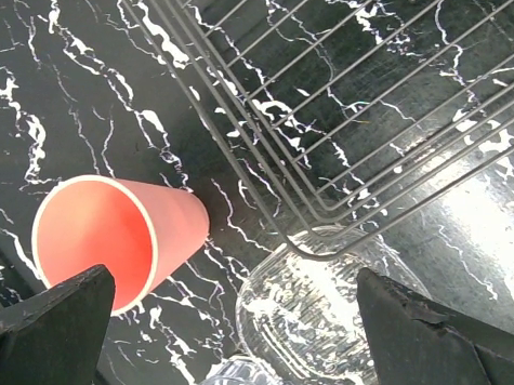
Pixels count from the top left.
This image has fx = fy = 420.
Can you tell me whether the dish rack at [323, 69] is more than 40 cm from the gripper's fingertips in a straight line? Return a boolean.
false

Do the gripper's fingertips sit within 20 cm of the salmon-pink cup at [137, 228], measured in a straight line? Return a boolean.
false

